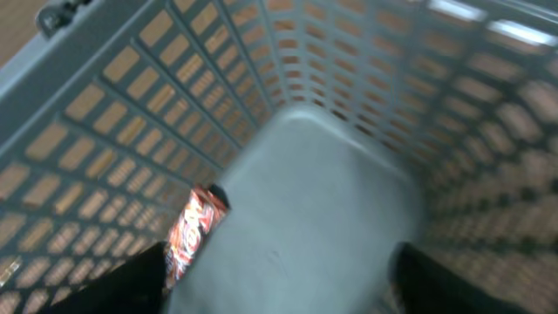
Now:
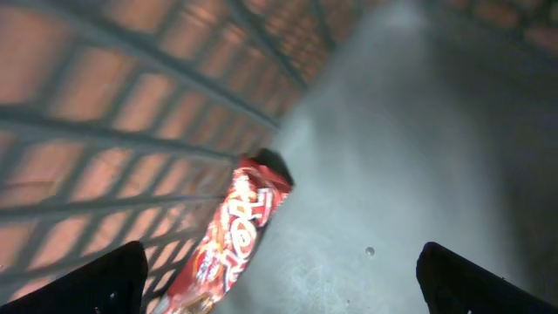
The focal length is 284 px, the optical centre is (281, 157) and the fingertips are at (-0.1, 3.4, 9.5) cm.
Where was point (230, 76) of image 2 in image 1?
[192, 135]
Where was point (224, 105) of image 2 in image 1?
[187, 148]
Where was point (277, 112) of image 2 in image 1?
[222, 161]
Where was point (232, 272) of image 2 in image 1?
[183, 265]
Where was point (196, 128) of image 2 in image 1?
[171, 159]
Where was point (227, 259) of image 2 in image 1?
[180, 255]
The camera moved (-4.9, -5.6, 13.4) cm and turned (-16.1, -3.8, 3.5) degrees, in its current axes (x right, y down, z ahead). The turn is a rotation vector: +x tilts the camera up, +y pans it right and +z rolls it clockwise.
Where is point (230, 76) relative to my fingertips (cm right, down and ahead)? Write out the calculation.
In image 1: (192, 135)
Lens distortion: small
Corrected for the turn = (192, 135) rotated by (16.1, 3.8, -3.5) degrees = (204, 57)
Parallax in x = 204 - 230 = -26 px
Pixels from centre = 204 - 281 = -77 px
Depth = (focal length · move right - pixels from centre · move ahead) / parallax = (284 · (-4.9) - (-77) · 13.4) / (-26) = (-1391.6 - (-1031.8)) / (-26) = -359.8 / (-26) = 13.8 cm
Right of the camera = (x - centre x) · depth / focal length = (230 - 281) · 13.8 / 284 = -2.5 cm
Down from the camera = (y - centre y) · depth / focal length = (76 - 157) · 13.8 / 284 = -3.9 cm
From the fingertips = (right, down, depth) - fingertips = (-2.5, -3.9, 13.8) - (-0.1, 3.4, 9.5) = (-2.4, -7.3, 4.3) cm
Would closing now pinch that exact spot? no
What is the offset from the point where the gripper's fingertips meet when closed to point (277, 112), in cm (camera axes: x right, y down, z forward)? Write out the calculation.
In image 1: (222, 161)
Lens distortion: small
Corrected for the turn = (222, 161) rotated by (16.1, 3.8, -3.5) degrees = (238, 83)
Parallax in x = 238 - 277 = -39 px
Pixels from centre = 238 - 281 = -43 px
Depth = (focal length · move right - pixels from centre · move ahead) / parallax = (284 · (-4.9) - (-43) · 13.4) / (-39) = (-1391.6 - (-576.2)) / (-39) = -815.4 / (-39) = 20.9 cm
Right of the camera = (x - centre x) · depth / focal length = (277 - 281) · 20.9 / 284 = -0.3 cm
Down from the camera = (y - centre y) · depth / focal length = (112 - 157) · 20.9 / 284 = -3.3 cm
From the fingertips = (right, down, depth) - fingertips = (-0.3, -3.3, 20.9) - (-0.1, 3.4, 9.5) = (-0.2, -6.7, 11.4) cm
Would closing now pinch that exact spot? no
